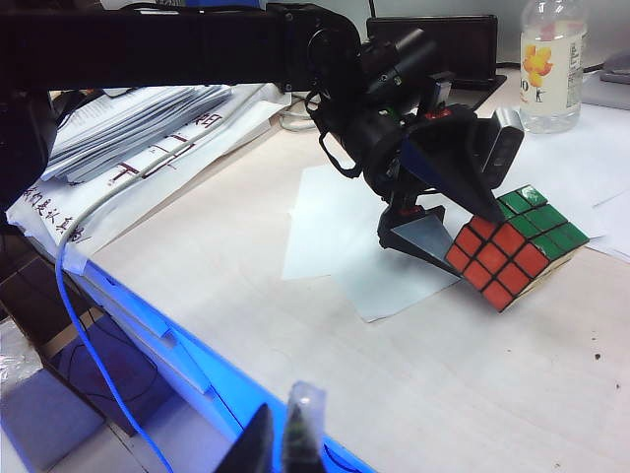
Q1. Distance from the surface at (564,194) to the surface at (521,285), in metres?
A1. 0.190 m.

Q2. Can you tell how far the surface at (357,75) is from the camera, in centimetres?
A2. 36.8 cm.

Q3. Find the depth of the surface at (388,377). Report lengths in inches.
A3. 13.4 in.

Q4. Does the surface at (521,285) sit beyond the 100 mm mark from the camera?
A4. Yes.

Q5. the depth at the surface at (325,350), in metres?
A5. 0.375 m.

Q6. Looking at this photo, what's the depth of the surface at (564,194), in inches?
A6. 17.4 in.

